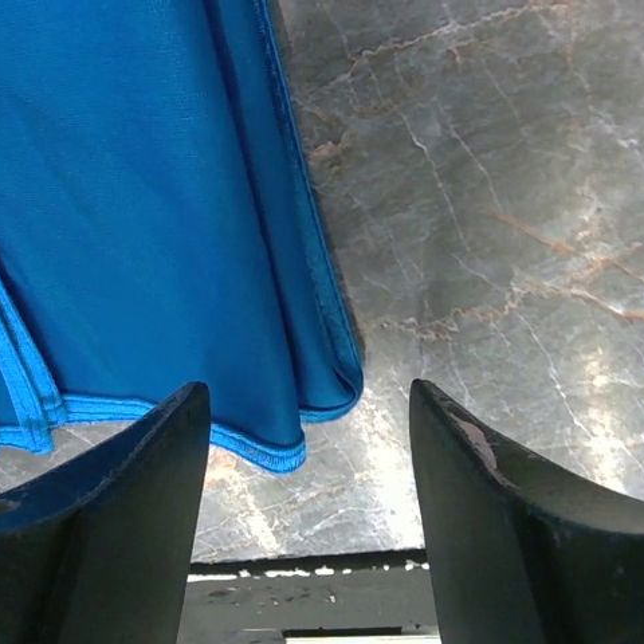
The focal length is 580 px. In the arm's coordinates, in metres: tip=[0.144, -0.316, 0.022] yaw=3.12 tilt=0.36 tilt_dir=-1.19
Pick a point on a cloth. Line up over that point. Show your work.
Cloth: pixel (30, 235)
Where the gripper would land: (306, 395)
Offset right in the image ≈ -0.072 m
Offset up in the image ≈ 0.036 m
Image right, in the arm's axes = (cos(yaw), sin(yaw)) = (cos(3.12), sin(3.12)) = (-1.000, 0.022)
Image up, in the arm's axes = (-sin(yaw), cos(yaw)) = (-0.022, -1.000)
Move = offset right × image right + offset up × image up = -0.072 × (-1.000, 0.022) + 0.036 × (-0.022, -1.000) = (0.071, -0.038) m
Target = tip + move = (0.144, -0.316) + (0.071, -0.038) = (0.215, -0.354) m
Distance to move = √(0.071² + (-0.038)²) = 0.081 m
Lined up before moving (within 0.02 m)? 0.081 ≥ 0.02, so no
